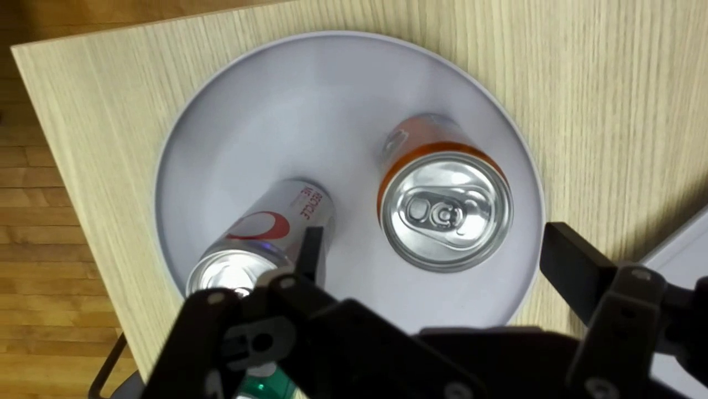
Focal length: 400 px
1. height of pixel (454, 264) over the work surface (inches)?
around 4.1 inches
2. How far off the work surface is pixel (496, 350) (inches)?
around 7.5 inches
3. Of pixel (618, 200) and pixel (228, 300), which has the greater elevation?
pixel (228, 300)
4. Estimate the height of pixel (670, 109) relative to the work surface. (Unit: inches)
around 0.0 inches
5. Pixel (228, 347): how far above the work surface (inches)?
around 7.3 inches
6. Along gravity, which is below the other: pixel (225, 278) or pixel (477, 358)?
pixel (225, 278)
